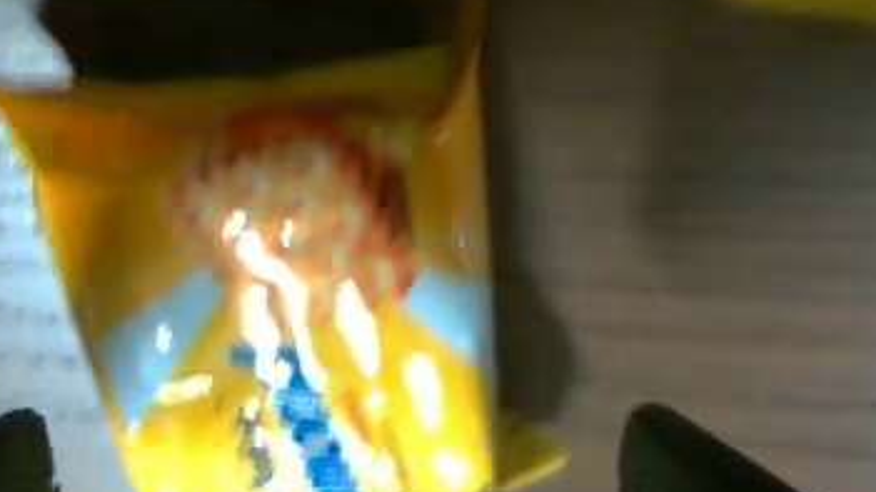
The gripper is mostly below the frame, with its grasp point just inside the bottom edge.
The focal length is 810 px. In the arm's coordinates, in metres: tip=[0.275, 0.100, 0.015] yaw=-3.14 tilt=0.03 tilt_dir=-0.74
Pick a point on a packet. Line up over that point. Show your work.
Packet: at (283, 328)
Where the gripper would land: (323, 454)
Offset right in the picture ~ -0.004 m
Offset up in the picture ~ 0.018 m
Picture right, in the arm's axes = (cos(yaw), sin(yaw)) = (cos(-3.14), sin(-3.14)) = (-1.000, -0.002)
Picture up, in the arm's axes = (-sin(yaw), cos(yaw)) = (0.002, -1.000)
Move = offset right * picture right + offset up * picture up = -0.004 * (-1.000, -0.002) + 0.018 * (0.002, -1.000) = (0.004, -0.018) m
Goal = tip + move = (0.275, 0.100) + (0.004, -0.018) = (0.279, 0.082) m
Distance to move = sqrt(0.004**2 + (-0.018)**2) = 0.018 m
Lined up already (within 0.02 m)? 0.018 < 0.02, so yes
